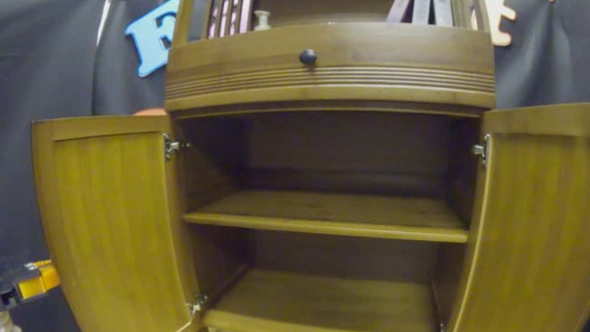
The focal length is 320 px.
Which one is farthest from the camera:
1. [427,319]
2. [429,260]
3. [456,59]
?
[429,260]

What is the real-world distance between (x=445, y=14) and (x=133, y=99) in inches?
40.66

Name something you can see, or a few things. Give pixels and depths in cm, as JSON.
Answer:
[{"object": "shoe cabinet", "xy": [333, 91], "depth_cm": 46.6}, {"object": "books", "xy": [423, 0], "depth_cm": 63.0}]

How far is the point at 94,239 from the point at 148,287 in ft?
0.543

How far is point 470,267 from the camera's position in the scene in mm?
418

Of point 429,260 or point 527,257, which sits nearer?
point 527,257

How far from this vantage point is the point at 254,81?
503 mm

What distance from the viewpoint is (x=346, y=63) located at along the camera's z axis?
1.504ft

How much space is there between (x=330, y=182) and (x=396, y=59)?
518 mm

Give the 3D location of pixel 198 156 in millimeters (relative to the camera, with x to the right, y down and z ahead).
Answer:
(-215, -31, 674)

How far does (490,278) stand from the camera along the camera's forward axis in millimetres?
345

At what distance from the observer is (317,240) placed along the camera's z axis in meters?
0.892

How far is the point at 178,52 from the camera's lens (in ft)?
1.781

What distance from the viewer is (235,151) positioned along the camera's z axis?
2.810ft

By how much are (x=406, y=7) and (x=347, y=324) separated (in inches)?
34.13

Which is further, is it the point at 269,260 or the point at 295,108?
the point at 269,260

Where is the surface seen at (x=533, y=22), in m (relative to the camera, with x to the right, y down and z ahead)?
(0.914, -0.744, 0.869)

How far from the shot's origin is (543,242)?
0.230 m
